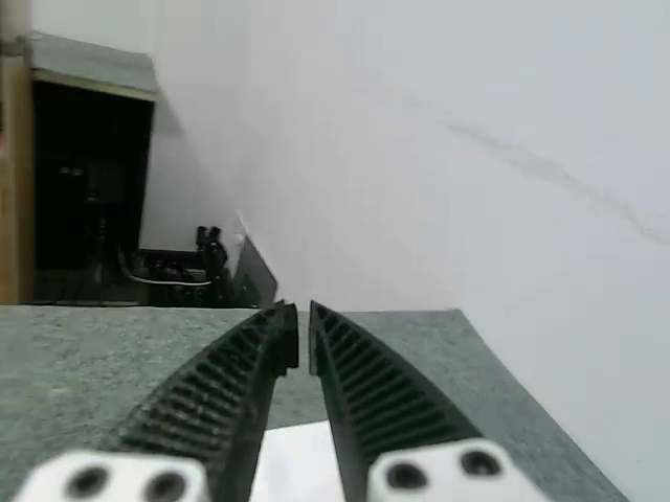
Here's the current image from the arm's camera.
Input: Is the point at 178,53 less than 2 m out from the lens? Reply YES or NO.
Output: YES.
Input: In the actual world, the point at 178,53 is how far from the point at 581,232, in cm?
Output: ~115.2 cm.
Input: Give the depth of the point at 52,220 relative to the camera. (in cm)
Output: ~128.5 cm.
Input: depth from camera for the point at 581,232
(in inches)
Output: ~18.0 in.
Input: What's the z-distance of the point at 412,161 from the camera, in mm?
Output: ~666 mm.
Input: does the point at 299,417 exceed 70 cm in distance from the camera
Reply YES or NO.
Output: NO.
